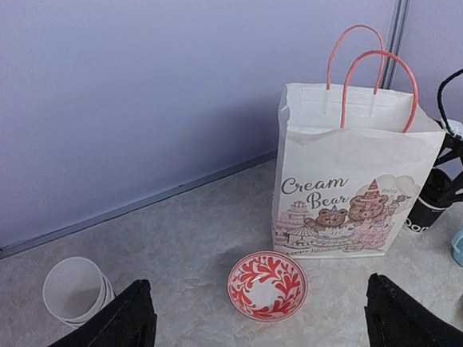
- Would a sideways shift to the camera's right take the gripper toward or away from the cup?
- away from
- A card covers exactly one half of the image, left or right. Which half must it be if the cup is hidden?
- left
